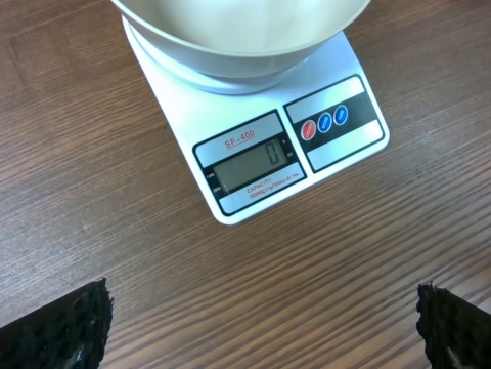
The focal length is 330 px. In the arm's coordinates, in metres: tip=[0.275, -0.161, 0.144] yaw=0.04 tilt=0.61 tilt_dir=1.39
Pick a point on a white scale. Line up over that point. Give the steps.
White scale: pixel (281, 154)
Where the gripper would land: (240, 258)
Error right in the image ≈ 0.028 m
Error up in the image ≈ 0.077 m
Image right, in the arm's axes = (cos(yaw), sin(yaw)) = (cos(0.04), sin(0.04)) = (0.999, 0.040)
Image up, in the arm's axes = (-sin(yaw), cos(yaw)) = (-0.040, 0.999)
Move = error right × image right + error up × image up = 0.028 × (0.999, 0.040) + 0.077 × (-0.040, 0.999) = (0.025, 0.078) m
New position = tip + move = (0.275, -0.161) + (0.025, 0.078) = (0.300, -0.083) m
Length of the move = √(0.025² + 0.078²) = 0.082 m
Already lined up (within 0.02 m)? 0.082 ≥ 0.02, so no
